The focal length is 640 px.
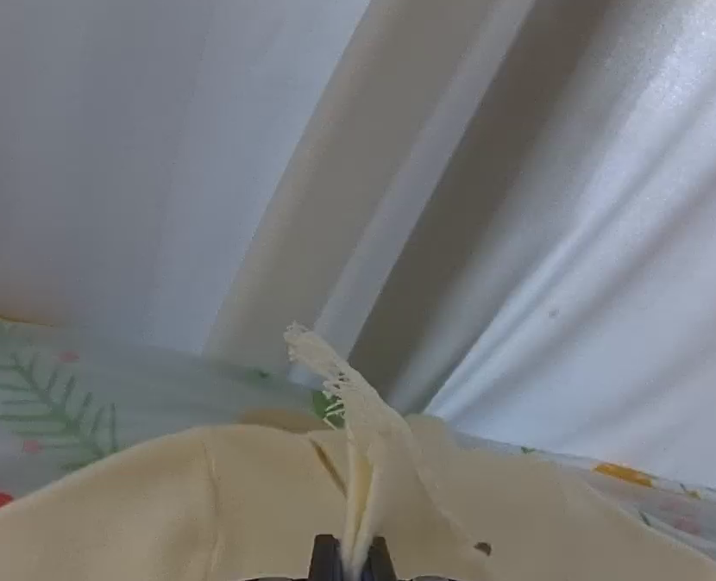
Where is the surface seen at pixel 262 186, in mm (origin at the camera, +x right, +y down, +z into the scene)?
(-44, -49, 296)

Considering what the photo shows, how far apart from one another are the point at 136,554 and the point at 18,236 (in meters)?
0.173

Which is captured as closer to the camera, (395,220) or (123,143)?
(123,143)

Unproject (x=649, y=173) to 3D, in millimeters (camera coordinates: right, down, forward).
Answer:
(151, -66, 312)

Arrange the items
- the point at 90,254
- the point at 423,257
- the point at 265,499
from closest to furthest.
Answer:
1. the point at 265,499
2. the point at 90,254
3. the point at 423,257

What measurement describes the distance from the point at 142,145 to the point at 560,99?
0.644 ft

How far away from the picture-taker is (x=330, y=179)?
0.300m

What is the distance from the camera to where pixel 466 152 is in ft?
1.011

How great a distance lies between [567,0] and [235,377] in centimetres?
25.5

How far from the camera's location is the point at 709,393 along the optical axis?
0.426m

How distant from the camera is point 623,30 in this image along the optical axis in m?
0.274

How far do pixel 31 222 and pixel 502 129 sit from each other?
235 mm

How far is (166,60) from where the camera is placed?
10.01 inches

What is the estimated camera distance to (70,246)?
1.000 ft

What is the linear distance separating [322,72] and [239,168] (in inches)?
2.33

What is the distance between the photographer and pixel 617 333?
15.13 inches

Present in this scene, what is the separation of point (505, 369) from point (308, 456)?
153mm

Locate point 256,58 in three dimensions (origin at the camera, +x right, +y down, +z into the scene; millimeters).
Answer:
(-41, -99, 258)

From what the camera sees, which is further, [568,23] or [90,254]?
[90,254]

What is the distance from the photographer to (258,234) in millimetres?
312

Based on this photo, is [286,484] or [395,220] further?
[395,220]

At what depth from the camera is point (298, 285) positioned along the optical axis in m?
0.341

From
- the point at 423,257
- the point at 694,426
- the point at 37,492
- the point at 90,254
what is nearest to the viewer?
the point at 37,492
